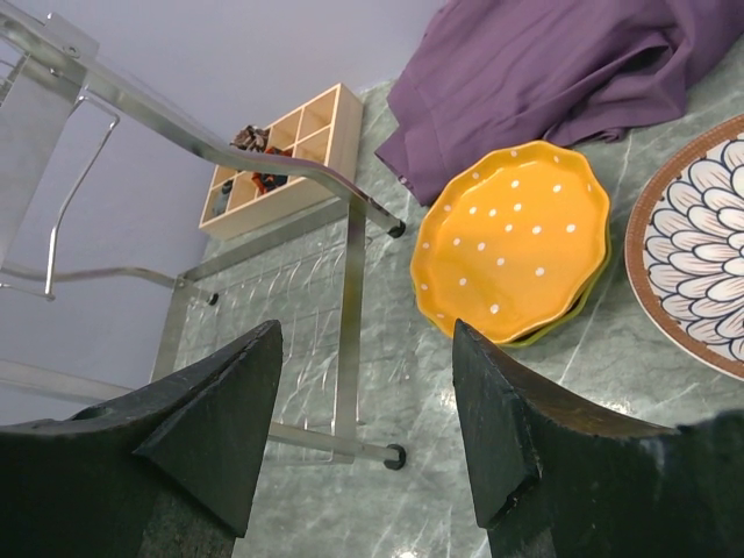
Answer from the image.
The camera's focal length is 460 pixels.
[request] Pushing the orange dotted plate at (x=509, y=247) leftward: does that bring it nearer the image centre?
[reply] yes
[request] To blur out the part of the brown-patterned plate at (x=686, y=227) for privacy, which half of the image should I blur, left or right?
[reply] right
